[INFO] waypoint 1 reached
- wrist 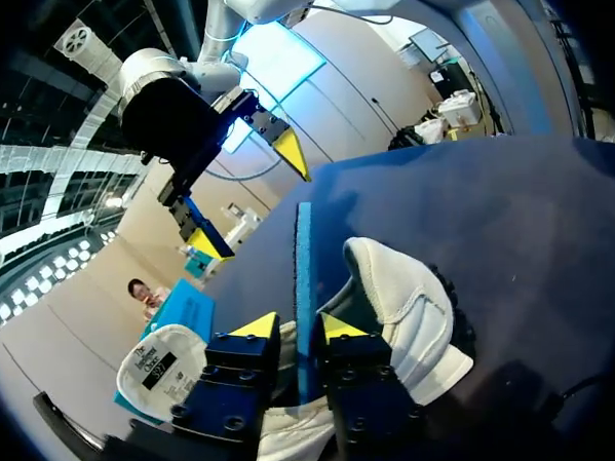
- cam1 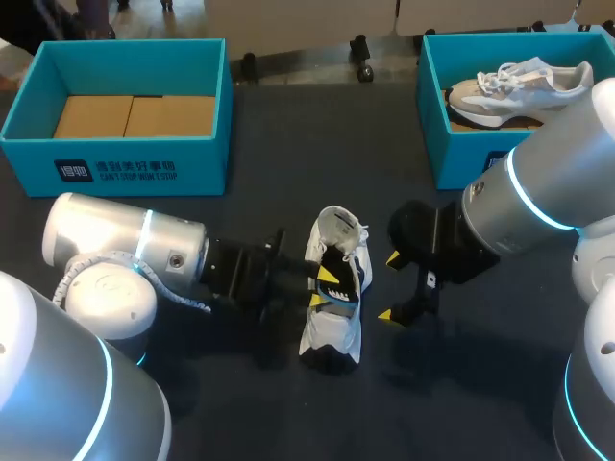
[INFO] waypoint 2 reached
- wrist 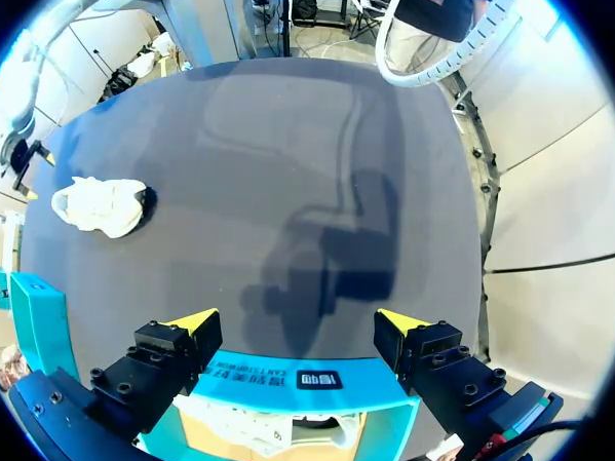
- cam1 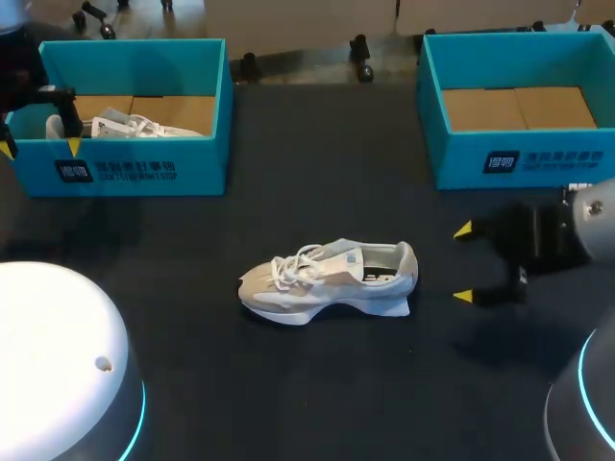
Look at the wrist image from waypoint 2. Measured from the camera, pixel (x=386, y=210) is 1 ft away.
